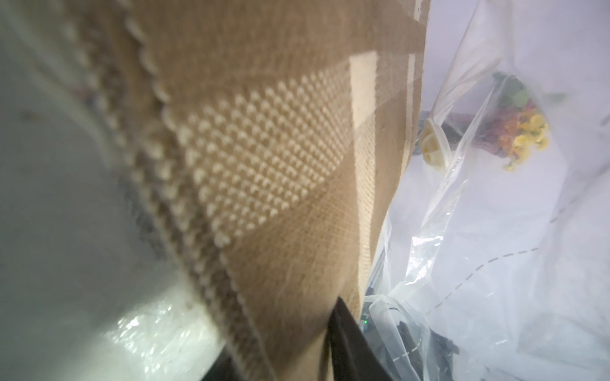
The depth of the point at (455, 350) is 349 mm.
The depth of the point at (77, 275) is 73 mm.
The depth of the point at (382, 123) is 116 mm.
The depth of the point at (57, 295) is 70 mm.
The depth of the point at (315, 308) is 74 mm.
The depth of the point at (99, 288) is 79 mm.
